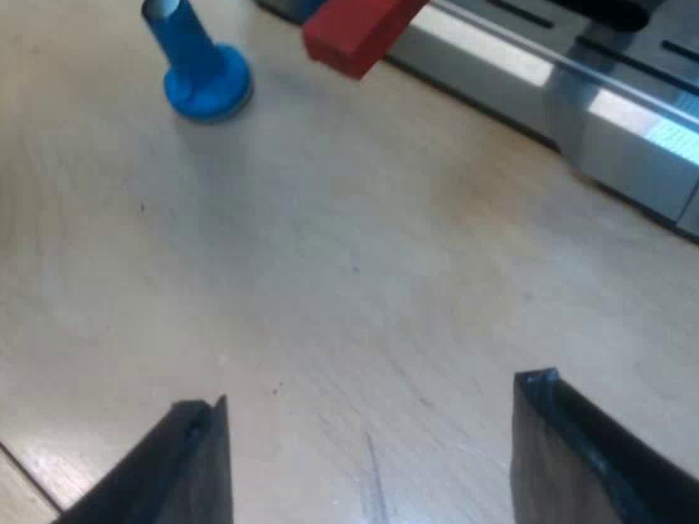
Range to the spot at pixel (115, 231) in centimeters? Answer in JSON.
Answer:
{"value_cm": 42.8}
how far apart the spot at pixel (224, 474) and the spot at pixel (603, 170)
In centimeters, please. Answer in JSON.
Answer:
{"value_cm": 28.8}
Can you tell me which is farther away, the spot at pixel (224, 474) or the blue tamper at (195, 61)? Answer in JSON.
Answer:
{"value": "blue tamper at (195, 61)"}
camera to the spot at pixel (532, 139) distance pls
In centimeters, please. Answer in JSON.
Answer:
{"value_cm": 40.2}
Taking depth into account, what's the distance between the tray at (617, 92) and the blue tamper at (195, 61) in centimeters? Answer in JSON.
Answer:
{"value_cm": 21.9}
